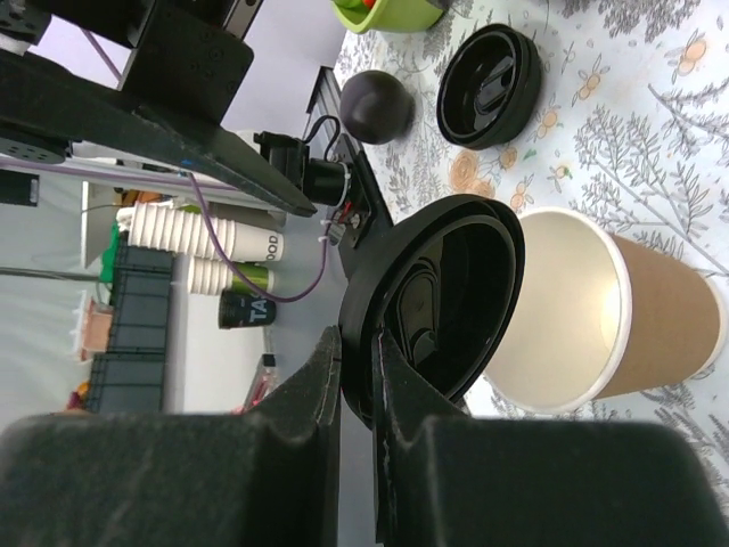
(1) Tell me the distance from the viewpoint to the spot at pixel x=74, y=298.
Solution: Around 284.5 cm.
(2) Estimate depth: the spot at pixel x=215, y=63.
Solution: About 19.9 cm from the camera.
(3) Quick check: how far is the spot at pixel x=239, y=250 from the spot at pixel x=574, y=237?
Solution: About 81.7 cm apart.
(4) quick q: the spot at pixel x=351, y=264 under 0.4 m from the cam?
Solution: no
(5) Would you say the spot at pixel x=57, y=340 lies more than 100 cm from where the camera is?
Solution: yes
